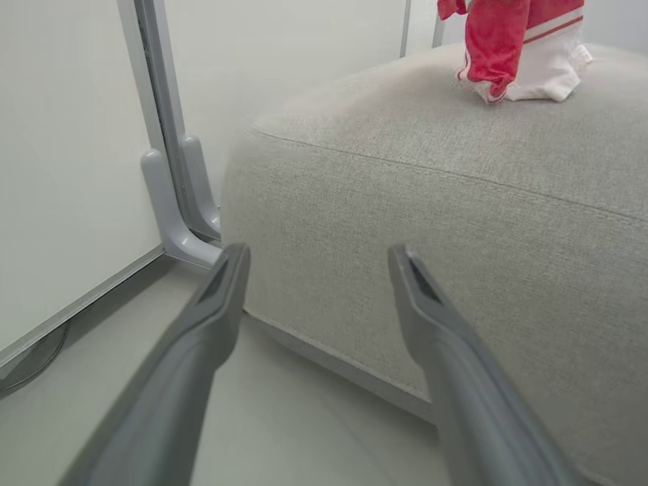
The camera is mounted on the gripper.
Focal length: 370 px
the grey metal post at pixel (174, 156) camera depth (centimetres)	60.8
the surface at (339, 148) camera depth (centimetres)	31.4
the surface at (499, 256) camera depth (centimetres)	25.3
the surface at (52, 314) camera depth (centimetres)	49.4
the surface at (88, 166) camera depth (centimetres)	47.9
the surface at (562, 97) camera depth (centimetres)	31.7
